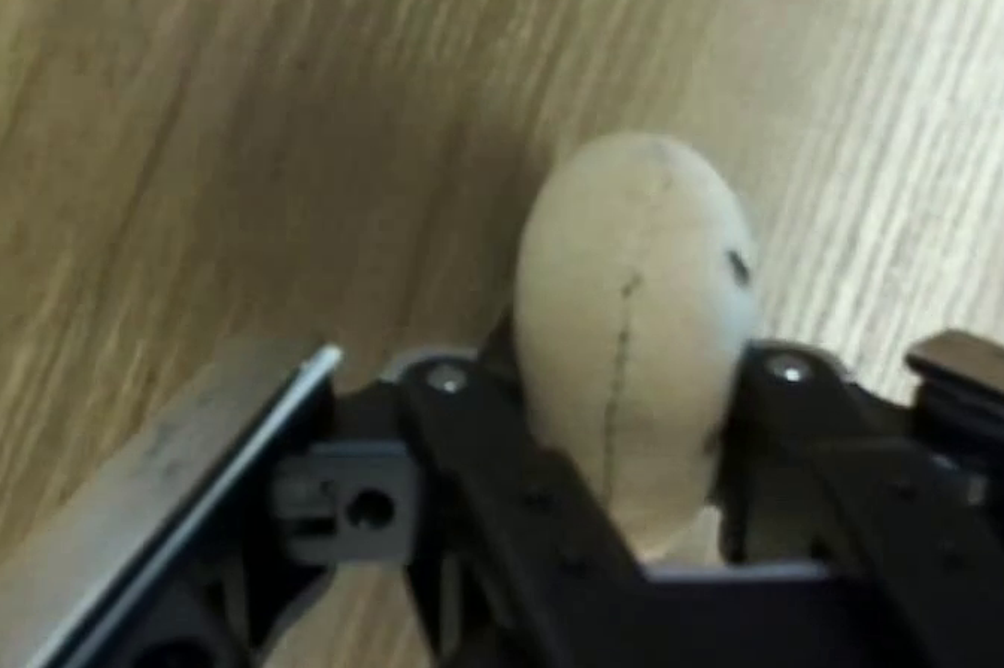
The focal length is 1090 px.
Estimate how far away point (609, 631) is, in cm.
7.8
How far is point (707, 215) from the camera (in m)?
0.14
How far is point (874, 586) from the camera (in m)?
0.09
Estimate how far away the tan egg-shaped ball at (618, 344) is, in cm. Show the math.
Real size ≈ 2.8 cm
Edges: (513, 333), (742, 359)
Size in the image = √((742 − 513)² + (359 − 333)²) = 230 px
Distance from the camera = focal length × real size / size in the image = 1090 × 2.8 / 230 = 13.3 cm
